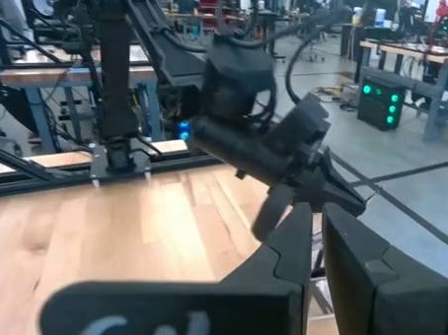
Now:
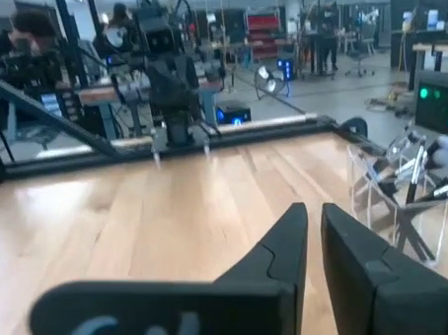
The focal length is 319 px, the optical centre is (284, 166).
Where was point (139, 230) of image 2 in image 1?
[79, 277]
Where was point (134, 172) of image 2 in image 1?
[71, 200]
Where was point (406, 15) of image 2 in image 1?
[356, 9]
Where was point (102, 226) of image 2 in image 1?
[39, 272]
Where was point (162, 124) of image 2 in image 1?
[102, 147]
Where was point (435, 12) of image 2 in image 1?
[383, 11]
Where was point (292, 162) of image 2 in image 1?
[229, 194]
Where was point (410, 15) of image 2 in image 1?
[361, 9]
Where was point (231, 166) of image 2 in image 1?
[171, 196]
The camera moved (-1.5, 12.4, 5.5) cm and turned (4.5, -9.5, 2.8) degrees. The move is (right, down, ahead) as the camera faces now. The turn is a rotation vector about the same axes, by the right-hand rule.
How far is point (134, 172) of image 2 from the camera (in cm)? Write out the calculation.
In image 1: (71, 200)
Lens distortion: small
Corrected for the turn = (71, 200) rotated by (-4.5, 9.5, -2.8) degrees = (141, 230)
Shift in y = 230 − 172 = 58 px
Pixels from centre = 230 − 166 = 64 px
Depth = (focal length × move down − pixels from centre × move ahead) ÷ shift = (319 × 12.4 − 64 × 5.5) ÷ 58 = (3955.6 − 352) ÷ 58 = 3603.6 ÷ 58 = 62.1 cm
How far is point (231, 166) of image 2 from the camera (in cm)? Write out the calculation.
In image 1: (171, 196)
Lens distortion: small
Corrected for the turn = (171, 196) rotated by (-4.5, 9.5, -2.8) degrees = (229, 224)
Shift in y = 224 − 166 = 58 px
Pixels from centre = 224 − 166 = 58 px
Depth = (focal length × move down − pixels from centre × move ahead) ÷ shift = (319 × 12.4 − 58 × 5.5) ÷ 58 = (3955.6 − 319) ÷ 58 = 3636.6 ÷ 58 = 62.7 cm
